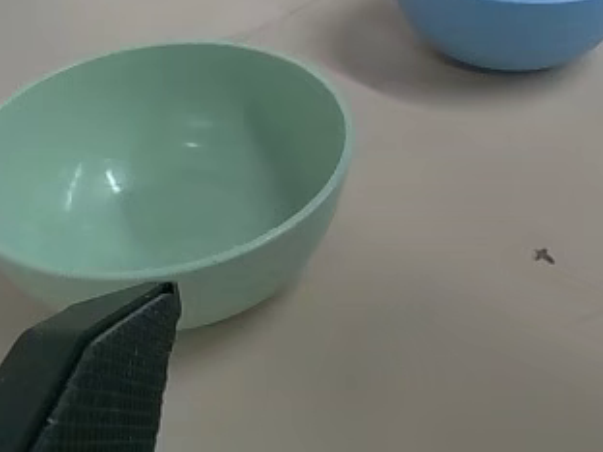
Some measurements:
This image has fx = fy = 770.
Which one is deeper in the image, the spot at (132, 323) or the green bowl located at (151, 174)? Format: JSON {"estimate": "green bowl located at (151, 174)"}
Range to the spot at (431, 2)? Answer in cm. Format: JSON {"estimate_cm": 34.8}
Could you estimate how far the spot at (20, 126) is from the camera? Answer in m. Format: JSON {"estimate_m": 0.296}
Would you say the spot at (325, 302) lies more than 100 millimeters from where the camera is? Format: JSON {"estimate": true}
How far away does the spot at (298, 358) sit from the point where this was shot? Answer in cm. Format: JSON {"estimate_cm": 26.2}
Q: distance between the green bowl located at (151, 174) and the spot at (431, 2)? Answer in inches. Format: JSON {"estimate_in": 5.9}
